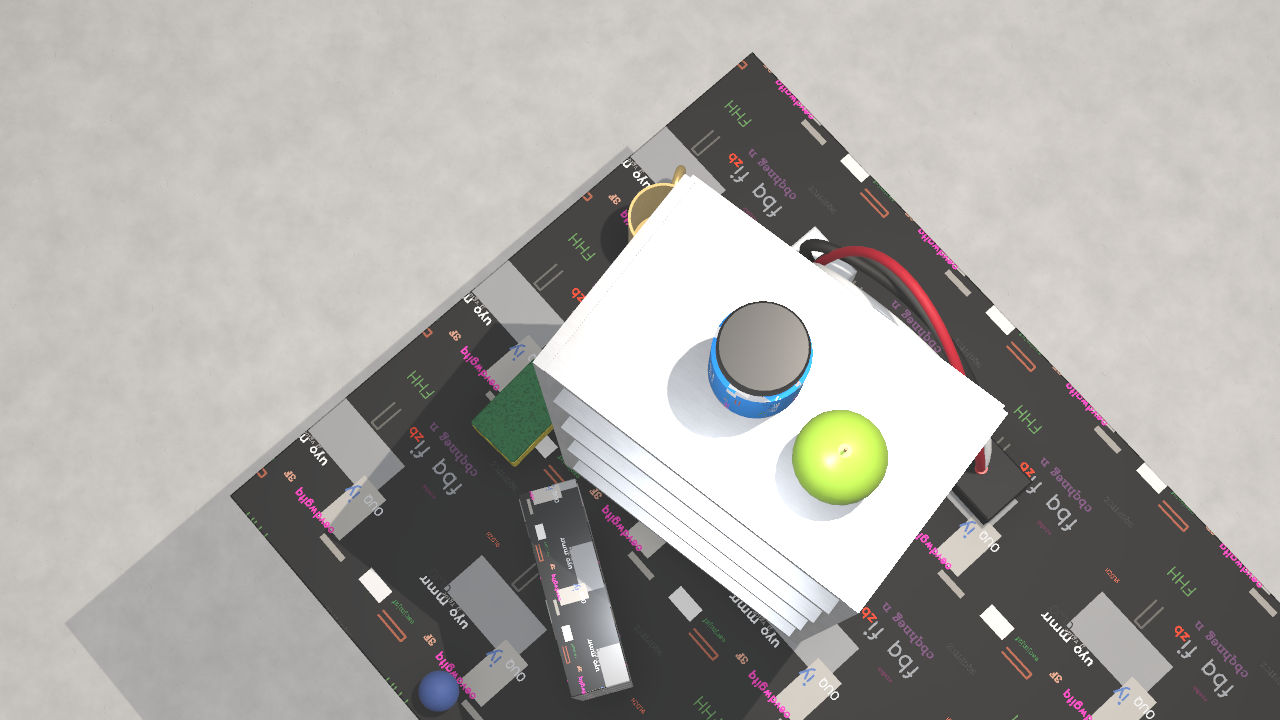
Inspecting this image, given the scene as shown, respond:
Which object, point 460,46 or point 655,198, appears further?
point 460,46

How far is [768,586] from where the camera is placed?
1.590 meters

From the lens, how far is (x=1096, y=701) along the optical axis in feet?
6.052

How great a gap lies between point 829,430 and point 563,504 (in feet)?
1.252

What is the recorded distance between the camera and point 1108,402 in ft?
9.079

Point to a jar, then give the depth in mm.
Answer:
[759, 359], 1258 mm

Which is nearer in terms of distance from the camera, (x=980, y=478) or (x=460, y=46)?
(x=980, y=478)

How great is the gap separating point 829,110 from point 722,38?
0.217 meters

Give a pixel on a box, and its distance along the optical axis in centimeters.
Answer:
(575,590), 157.3 centimeters

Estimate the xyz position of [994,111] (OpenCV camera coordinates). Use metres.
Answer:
(0.588, -0.412, 2.867)

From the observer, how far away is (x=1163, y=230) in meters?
2.825

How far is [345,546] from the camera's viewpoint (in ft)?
6.171

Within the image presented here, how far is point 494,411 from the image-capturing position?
1.874 meters

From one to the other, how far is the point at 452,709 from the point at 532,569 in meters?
0.171

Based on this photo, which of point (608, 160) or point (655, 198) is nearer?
point (655, 198)

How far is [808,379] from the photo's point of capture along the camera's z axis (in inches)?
53.26

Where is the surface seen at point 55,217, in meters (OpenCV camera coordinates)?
(-0.958, -0.234, 2.836)

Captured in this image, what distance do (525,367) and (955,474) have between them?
664 millimetres

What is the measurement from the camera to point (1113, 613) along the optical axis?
186.3 cm
